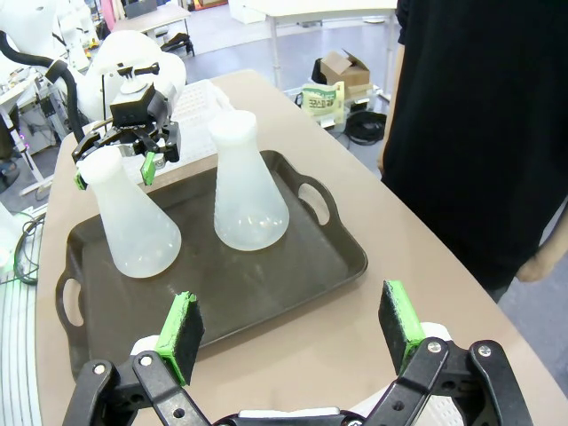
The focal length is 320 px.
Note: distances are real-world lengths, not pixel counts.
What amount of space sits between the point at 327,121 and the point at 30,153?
112.60 inches

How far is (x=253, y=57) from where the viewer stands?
11.421 ft

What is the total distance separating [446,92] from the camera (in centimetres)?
37.0

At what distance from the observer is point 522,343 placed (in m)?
0.300

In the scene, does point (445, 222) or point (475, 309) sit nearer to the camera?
point (475, 309)

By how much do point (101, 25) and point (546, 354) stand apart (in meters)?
5.026

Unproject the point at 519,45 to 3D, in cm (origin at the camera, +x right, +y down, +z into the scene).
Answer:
(26.8, -20.1, 25.7)

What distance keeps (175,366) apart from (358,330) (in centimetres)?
28.9

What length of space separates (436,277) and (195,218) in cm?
35.2

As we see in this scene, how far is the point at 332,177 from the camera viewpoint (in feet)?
1.712

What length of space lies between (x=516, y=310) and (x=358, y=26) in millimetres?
4887

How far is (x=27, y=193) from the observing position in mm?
2043

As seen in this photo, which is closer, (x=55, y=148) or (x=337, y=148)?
(x=337, y=148)

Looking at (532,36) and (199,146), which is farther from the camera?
(199,146)

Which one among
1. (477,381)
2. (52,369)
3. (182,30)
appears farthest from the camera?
(182,30)

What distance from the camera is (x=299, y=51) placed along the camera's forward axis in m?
3.583

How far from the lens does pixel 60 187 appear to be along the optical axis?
579 millimetres

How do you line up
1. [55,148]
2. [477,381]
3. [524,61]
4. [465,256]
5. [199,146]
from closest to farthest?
[477,381] → [524,61] → [465,256] → [199,146] → [55,148]

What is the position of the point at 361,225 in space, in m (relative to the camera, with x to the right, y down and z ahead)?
(0.108, 0.006, 0.448)

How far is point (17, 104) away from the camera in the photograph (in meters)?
2.076

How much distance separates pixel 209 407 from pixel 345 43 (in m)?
4.440

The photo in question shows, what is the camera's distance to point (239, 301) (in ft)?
1.244

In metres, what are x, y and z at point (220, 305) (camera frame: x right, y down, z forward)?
(-0.078, 0.102, 0.376)
